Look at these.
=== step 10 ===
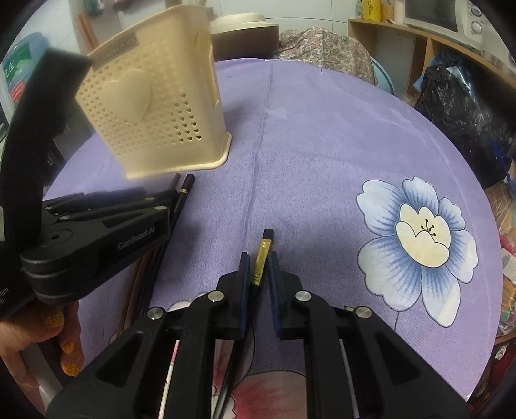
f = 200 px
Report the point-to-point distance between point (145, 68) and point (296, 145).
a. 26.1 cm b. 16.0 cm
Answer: b
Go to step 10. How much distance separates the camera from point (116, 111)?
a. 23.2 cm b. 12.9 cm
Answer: b
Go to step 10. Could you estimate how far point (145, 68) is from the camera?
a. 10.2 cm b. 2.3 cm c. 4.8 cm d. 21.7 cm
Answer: a
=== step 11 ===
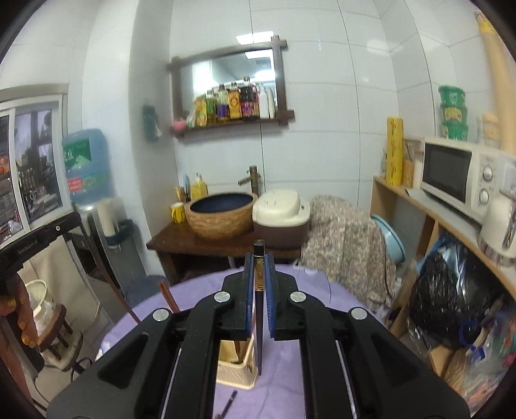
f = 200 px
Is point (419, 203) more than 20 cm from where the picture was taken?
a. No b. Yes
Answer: b
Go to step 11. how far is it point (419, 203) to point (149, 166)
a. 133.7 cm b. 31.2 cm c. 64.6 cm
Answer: a
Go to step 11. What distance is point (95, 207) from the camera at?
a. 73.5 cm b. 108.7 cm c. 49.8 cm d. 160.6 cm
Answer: a
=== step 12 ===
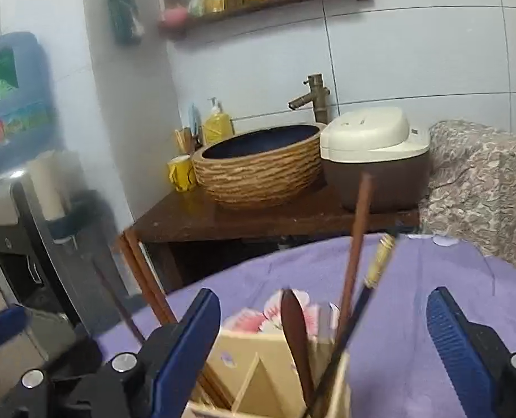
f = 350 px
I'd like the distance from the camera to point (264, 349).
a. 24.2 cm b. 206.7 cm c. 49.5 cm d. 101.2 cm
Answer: a
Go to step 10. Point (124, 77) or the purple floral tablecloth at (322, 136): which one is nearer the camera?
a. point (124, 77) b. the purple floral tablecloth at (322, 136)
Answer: a
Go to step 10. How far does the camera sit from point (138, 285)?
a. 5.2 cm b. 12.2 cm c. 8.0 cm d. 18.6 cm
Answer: b
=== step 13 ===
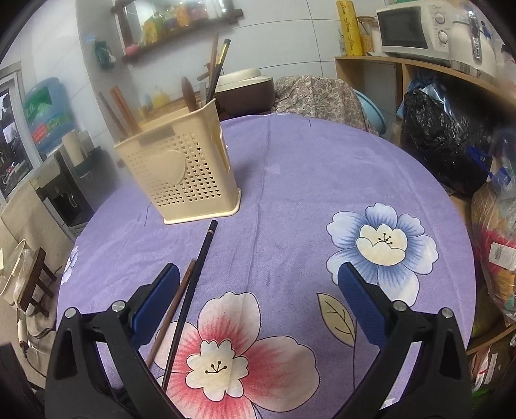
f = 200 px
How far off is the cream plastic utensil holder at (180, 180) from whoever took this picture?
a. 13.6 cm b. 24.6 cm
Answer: b
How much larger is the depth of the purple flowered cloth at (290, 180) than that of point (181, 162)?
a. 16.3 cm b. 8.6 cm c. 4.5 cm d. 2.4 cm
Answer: b
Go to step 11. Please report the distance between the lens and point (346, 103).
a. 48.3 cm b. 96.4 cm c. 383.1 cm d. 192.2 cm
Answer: b
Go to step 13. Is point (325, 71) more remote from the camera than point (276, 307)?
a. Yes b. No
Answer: a
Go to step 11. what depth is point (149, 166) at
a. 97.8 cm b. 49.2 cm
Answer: a
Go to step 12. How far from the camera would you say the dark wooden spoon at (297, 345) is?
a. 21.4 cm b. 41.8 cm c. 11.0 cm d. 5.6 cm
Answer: a
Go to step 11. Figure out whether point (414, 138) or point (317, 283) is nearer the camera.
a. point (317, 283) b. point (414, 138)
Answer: a
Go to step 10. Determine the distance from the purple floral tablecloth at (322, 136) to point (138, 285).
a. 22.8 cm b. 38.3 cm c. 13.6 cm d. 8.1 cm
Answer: a
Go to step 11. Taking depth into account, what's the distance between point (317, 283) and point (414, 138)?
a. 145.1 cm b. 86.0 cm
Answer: b
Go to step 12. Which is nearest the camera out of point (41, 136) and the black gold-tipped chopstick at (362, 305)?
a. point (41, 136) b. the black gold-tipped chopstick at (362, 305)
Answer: b
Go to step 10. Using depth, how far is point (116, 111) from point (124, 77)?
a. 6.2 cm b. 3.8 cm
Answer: b
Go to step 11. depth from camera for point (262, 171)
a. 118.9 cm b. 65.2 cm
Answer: a
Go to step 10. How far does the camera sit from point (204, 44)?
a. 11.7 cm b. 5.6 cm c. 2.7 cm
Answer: a
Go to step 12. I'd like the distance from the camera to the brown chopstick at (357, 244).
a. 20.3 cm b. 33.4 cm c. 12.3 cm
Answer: a
